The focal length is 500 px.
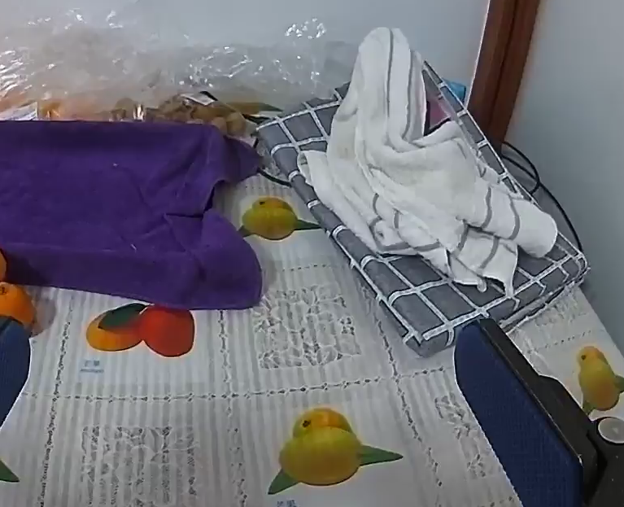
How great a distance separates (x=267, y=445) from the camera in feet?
1.020

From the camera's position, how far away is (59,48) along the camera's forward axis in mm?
503

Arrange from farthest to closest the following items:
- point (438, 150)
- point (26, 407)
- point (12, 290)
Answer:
point (438, 150)
point (12, 290)
point (26, 407)

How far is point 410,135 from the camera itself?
431 mm

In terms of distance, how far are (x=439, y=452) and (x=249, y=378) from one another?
144 millimetres

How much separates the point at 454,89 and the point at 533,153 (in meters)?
0.152

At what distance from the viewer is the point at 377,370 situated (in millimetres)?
366

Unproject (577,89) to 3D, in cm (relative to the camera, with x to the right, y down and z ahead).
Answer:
(33.8, -18.8, 54.0)

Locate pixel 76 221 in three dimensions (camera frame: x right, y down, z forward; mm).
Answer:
(-219, -25, 430)

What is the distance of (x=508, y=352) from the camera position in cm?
9.8

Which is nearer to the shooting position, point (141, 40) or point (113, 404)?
point (113, 404)

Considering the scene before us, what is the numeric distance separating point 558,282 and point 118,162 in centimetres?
46.3

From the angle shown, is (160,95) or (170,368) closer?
(170,368)

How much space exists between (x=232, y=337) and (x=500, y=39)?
55.0 centimetres

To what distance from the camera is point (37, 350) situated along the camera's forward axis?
33.1 centimetres

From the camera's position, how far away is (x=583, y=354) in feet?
1.290

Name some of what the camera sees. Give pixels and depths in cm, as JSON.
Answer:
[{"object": "folded grey checked cloth", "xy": [517, 282], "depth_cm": 41.4}, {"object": "purple-lined tray", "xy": [69, 192], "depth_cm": 45.8}, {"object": "white striped towel", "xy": [420, 159], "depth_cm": 41.3}]

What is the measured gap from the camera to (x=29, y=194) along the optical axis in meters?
0.446
